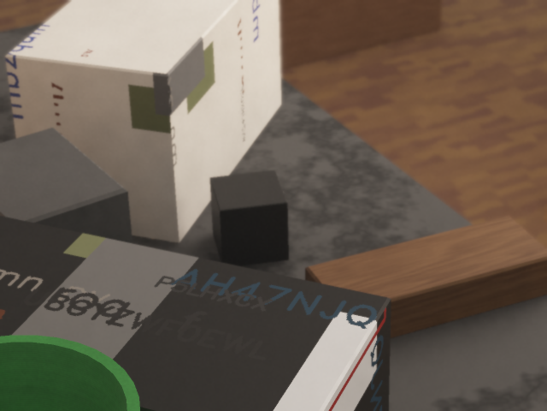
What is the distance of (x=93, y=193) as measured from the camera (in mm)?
460

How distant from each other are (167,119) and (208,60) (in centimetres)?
4.1

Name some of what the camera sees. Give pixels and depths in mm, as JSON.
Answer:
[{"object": "block", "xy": [249, 218], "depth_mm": 524}]

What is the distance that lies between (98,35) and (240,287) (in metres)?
0.189

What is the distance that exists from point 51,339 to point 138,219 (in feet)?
0.689

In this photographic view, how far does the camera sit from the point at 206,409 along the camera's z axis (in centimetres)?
34.2

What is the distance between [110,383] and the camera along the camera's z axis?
33.0 centimetres

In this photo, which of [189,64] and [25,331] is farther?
[189,64]

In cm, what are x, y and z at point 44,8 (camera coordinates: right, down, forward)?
(-51.1, -43.8, 306.5)

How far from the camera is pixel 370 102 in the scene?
262.0 centimetres

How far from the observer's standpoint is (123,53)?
0.528 metres

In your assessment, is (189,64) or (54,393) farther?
(189,64)

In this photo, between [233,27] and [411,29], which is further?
[411,29]

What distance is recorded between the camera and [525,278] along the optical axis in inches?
19.76

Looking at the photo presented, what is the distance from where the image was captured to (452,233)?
0.518 meters

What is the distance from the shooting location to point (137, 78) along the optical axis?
51.6 cm

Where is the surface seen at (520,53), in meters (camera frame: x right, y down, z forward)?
(0.504, -0.309, 2.795)

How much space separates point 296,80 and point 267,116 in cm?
209.0
